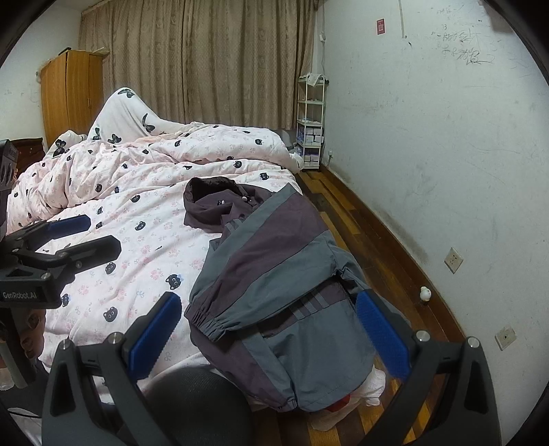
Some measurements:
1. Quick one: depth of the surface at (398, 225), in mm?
About 1084 mm from the camera.
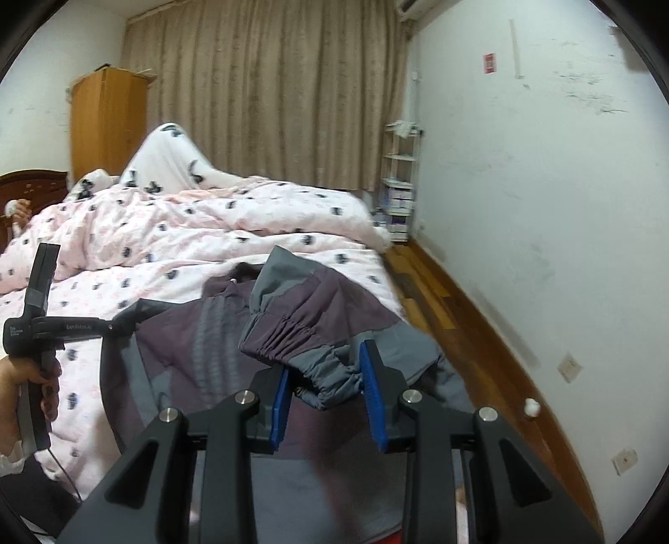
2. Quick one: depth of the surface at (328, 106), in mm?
About 1761 mm from the camera.
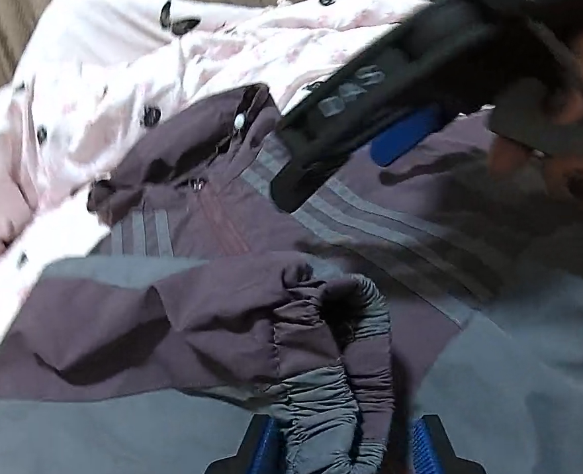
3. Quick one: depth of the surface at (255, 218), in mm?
About 255 mm from the camera.
